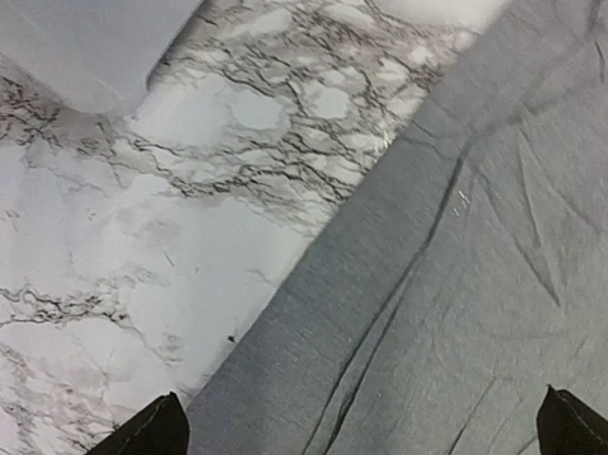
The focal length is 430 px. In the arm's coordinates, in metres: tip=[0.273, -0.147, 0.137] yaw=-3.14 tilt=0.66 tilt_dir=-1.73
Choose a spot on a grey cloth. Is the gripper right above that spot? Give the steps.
Grey cloth: pixel (533, 240)
Going straight down, the gripper lands at: (335, 354)
Gap right in the picture ≈ 0.120 m
Gap up in the picture ≈ 0.060 m
Picture right, in the arm's axes = (cos(yaw), sin(yaw)) = (cos(-3.14), sin(-3.14)) = (-1.000, -0.002)
Picture up, in the arm's axes = (-sin(yaw), cos(yaw)) = (0.002, -1.000)
Move = gap right × picture right + gap up × picture up = 0.120 × (-1.000, -0.002) + 0.060 × (0.002, -1.000) = (-0.120, -0.060) m
Target = tip + move = (0.273, -0.147) + (-0.120, -0.060) = (0.153, -0.207) m
Length of the move = √((-0.120)² + (-0.060)²) = 0.134 m
Lined up (within 0.02 m)? 0.134 ≥ 0.02, so no
